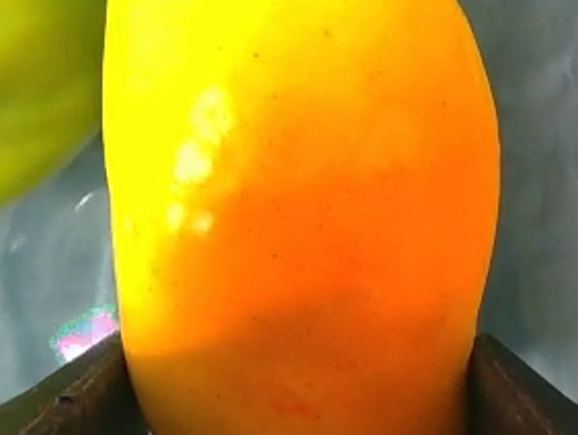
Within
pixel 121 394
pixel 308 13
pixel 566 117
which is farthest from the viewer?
pixel 566 117

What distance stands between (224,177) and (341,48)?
0.022 meters

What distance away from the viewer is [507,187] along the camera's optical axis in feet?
0.575

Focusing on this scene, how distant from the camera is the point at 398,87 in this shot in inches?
4.15

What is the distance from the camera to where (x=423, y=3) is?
109mm

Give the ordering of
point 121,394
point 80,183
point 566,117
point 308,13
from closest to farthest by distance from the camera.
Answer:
point 308,13 → point 121,394 → point 566,117 → point 80,183

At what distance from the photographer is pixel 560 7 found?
6.50 inches

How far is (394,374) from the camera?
0.113m

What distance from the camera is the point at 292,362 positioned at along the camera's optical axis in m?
0.110

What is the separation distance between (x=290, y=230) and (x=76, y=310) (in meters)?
0.119

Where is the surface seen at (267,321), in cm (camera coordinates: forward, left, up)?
(10.8, 0.3, -1.4)

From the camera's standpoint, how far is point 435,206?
0.110m

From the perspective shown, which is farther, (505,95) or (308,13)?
(505,95)

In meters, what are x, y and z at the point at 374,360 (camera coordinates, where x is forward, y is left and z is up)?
(0.111, -0.012, -0.020)

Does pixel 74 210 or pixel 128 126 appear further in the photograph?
pixel 74 210

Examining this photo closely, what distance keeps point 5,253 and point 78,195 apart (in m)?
0.027

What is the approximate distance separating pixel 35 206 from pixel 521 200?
0.389 feet

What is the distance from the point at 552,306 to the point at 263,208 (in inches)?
3.90

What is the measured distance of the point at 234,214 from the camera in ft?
0.344

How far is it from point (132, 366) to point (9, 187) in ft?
0.195

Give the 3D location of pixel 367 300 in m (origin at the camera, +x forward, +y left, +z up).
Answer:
(0.109, -0.011, -0.011)

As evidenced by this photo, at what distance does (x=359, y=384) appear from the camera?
0.368ft

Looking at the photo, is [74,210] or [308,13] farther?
[74,210]
